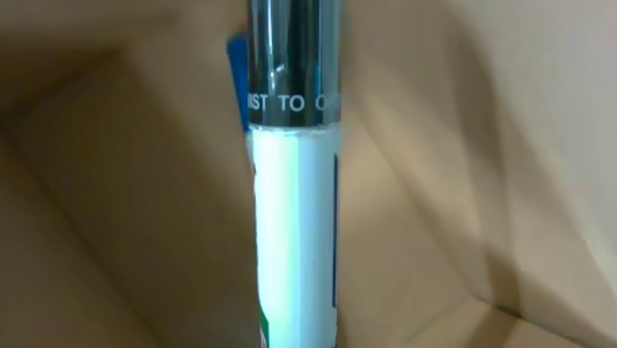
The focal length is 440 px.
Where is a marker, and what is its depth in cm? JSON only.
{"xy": [294, 7], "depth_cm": 6.5}
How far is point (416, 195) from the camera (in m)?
0.20
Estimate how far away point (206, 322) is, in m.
0.19
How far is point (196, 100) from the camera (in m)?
0.19
